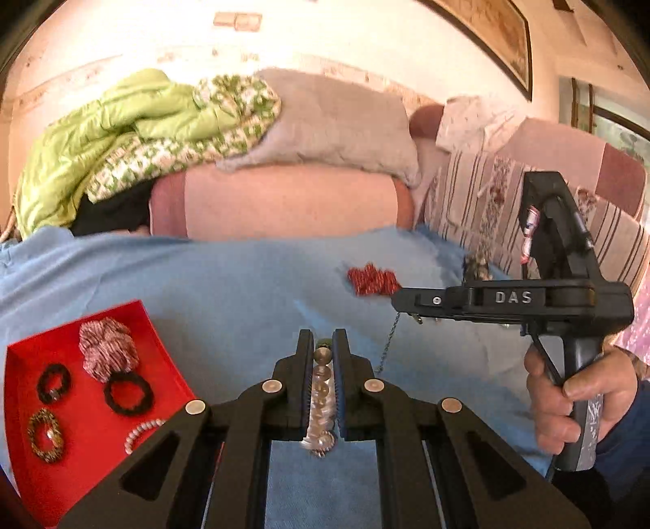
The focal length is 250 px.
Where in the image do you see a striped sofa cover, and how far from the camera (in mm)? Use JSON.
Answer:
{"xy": [488, 195], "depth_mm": 588}

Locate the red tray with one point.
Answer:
(118, 440)

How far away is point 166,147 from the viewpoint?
455mm

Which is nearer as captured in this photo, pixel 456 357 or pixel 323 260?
pixel 456 357

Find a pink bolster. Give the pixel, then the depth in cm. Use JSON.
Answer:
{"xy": [284, 204], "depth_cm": 61.6}

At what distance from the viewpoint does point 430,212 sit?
78.7cm

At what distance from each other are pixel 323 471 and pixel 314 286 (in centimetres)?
30.4

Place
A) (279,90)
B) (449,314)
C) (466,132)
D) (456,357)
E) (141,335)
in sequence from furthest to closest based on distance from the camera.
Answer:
(466,132), (279,90), (456,357), (141,335), (449,314)

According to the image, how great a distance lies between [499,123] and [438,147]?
0.266 m

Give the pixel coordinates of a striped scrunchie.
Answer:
(108, 354)

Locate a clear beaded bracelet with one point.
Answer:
(322, 397)

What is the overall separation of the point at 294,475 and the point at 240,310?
0.237 metres

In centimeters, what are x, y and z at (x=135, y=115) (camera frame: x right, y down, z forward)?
(-46.1, -38.2, 38.9)

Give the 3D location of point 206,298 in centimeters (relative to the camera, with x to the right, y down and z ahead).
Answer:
(-17.8, 4.0, 34.9)

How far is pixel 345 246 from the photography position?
2.034 feet

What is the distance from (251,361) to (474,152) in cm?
81.4

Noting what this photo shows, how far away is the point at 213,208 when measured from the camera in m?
0.542

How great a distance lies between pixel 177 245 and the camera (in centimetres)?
48.9

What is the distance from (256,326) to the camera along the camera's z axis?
12.49 inches

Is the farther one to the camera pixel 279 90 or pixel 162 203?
pixel 279 90

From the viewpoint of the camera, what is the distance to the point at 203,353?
256 mm

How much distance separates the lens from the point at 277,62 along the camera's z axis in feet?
2.079

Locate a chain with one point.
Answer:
[387,346]
